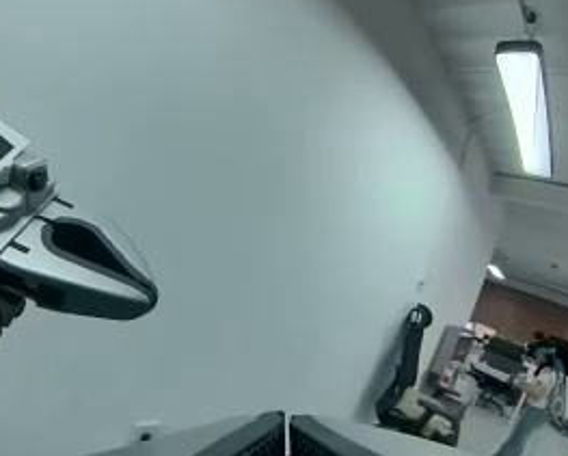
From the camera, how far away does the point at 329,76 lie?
47.95 inches

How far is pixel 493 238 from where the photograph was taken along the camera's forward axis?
3.368 meters

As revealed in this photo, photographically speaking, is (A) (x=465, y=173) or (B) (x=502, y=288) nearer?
(A) (x=465, y=173)

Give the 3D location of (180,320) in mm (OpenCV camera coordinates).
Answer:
(-343, 303, 1020)

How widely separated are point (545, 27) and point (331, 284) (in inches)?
63.79

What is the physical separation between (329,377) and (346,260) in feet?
2.271

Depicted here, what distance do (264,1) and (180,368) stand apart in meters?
1.273

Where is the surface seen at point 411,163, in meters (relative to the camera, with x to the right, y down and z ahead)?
(0.712, -0.370, 1.753)

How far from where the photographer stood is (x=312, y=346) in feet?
4.995

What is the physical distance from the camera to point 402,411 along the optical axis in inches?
71.14

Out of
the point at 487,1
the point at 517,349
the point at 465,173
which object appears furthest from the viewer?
the point at 517,349

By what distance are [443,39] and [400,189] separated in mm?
898

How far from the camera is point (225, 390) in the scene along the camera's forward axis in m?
1.209

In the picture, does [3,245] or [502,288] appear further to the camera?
[502,288]

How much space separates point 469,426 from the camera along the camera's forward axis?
380.5 centimetres

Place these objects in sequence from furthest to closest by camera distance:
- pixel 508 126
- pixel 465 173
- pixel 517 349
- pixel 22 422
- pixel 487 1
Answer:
1. pixel 517 349
2. pixel 465 173
3. pixel 508 126
4. pixel 487 1
5. pixel 22 422

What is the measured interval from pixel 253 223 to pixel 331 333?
805 mm

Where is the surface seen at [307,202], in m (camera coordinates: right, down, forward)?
(0.094, -0.103, 1.287)

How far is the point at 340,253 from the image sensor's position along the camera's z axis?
58.98 inches

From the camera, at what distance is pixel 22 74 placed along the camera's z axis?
1.985ft

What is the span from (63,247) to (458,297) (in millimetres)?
3384

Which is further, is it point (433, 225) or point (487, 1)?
point (433, 225)

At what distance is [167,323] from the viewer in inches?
39.01
